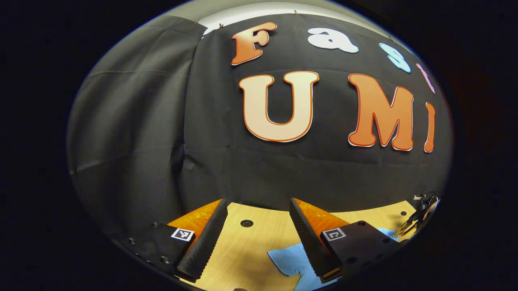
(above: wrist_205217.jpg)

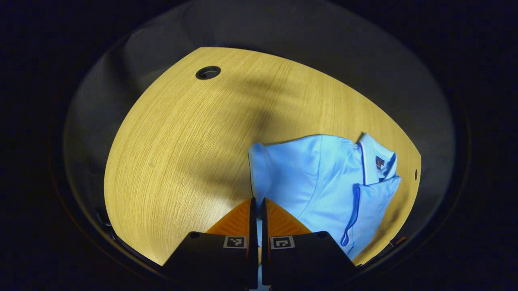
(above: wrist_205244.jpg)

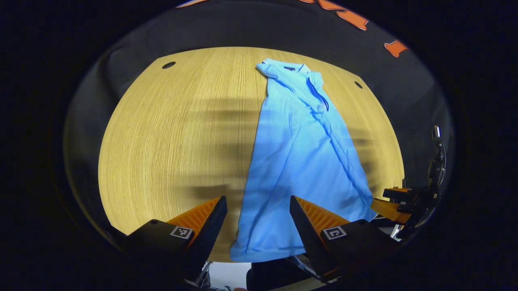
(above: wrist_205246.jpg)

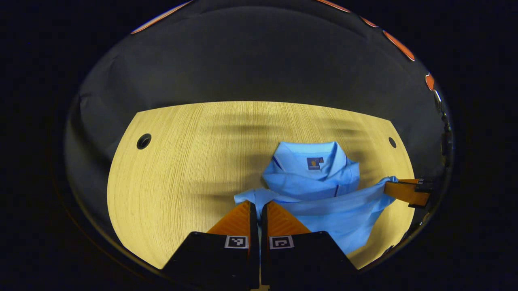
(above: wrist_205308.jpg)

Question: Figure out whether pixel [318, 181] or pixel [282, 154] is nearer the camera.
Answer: Pixel [318, 181]

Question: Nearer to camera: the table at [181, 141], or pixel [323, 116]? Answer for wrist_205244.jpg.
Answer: The table at [181, 141]

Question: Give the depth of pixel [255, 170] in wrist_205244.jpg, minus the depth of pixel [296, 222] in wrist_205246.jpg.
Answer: 1.8 inches

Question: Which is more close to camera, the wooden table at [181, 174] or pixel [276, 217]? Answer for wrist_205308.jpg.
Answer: Pixel [276, 217]

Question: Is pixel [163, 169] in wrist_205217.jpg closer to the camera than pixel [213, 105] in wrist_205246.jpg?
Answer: No

